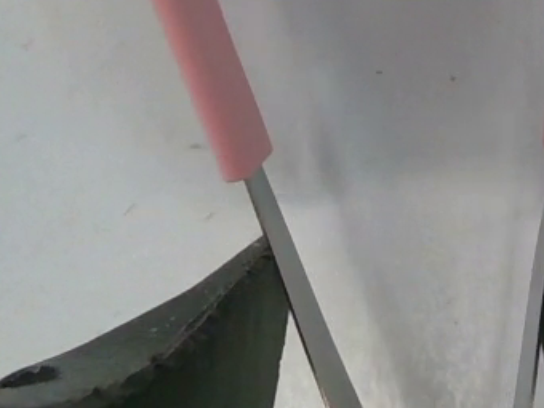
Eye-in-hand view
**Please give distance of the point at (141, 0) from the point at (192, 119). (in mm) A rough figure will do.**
28

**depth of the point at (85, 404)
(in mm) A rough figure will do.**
74

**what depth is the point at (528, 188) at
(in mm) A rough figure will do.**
150

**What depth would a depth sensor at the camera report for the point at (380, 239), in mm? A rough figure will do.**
162

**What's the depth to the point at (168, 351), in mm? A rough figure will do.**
93

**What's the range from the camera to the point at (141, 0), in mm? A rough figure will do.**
158

